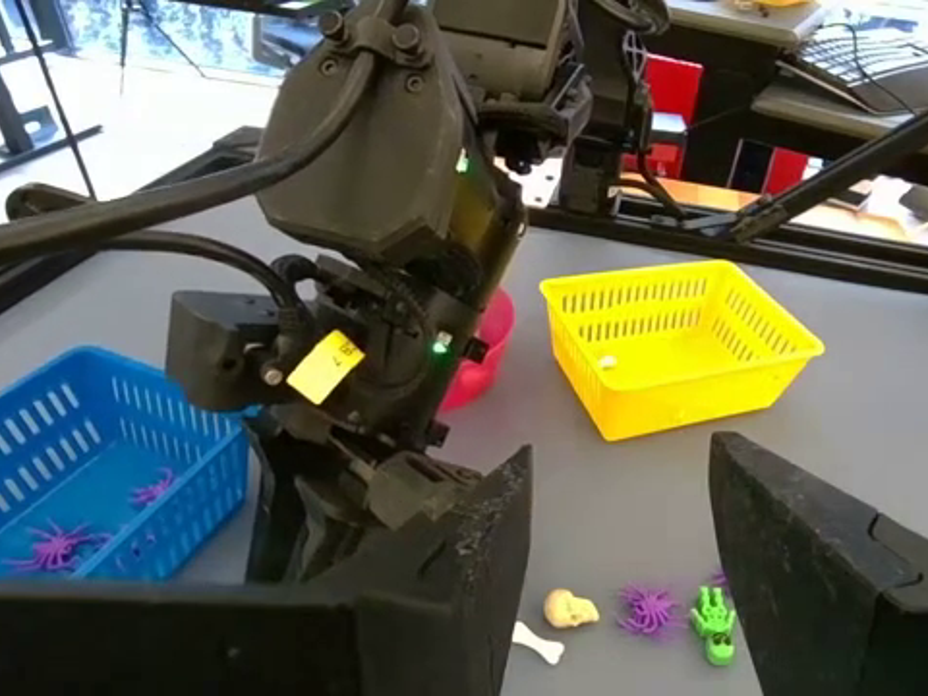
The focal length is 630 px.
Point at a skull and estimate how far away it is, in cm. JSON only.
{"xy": [571, 609], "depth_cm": 28.2}
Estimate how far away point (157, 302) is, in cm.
44.2
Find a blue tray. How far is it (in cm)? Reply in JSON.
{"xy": [76, 437], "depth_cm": 31.9}
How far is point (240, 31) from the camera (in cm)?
284.8
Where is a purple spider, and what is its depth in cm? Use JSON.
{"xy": [648, 602], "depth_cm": 29.3}
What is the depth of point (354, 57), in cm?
19.3
